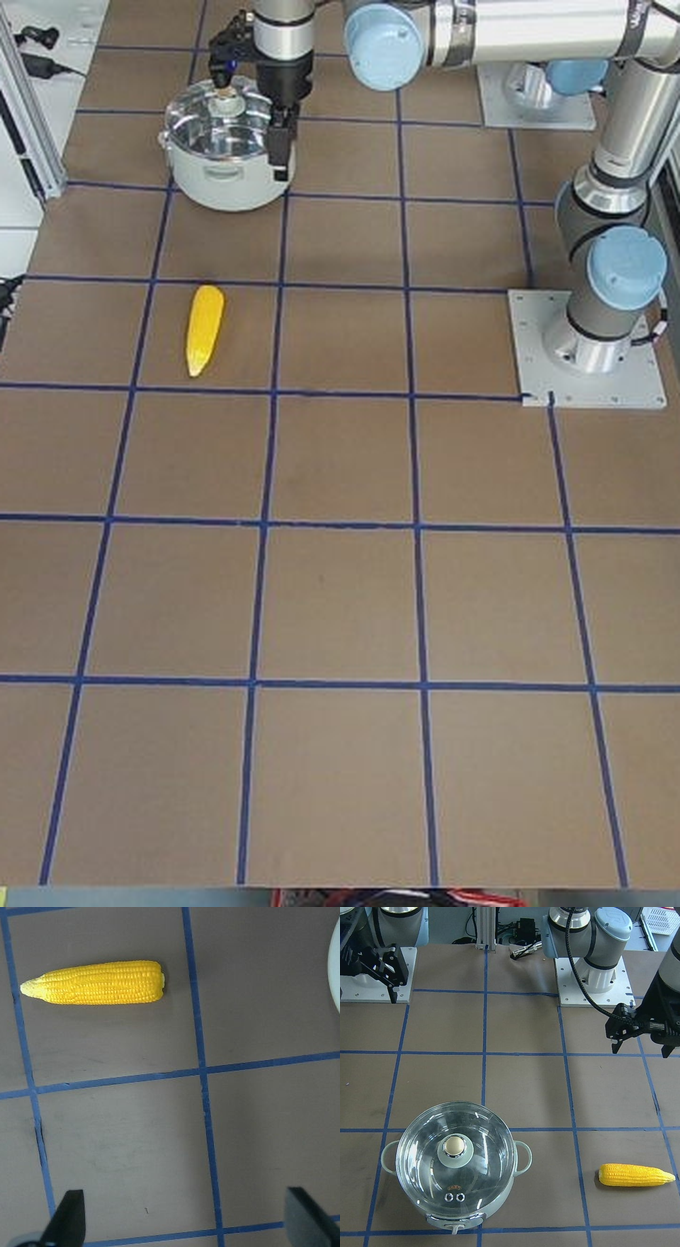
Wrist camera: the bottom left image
Q: Relative to the gripper, is the corn at <94, 982> on the left? Write 1 for yes and 0 for no.
A: 1
Q: Given the gripper's current pointing direction, how far ahead of the fingertips is the corn at <94, 982>, in millimetres? Just the number.
A: 253
Q: Which one, up or down in the camera frame, makes the tool point straight at the corn at <94, 982>?
A: up
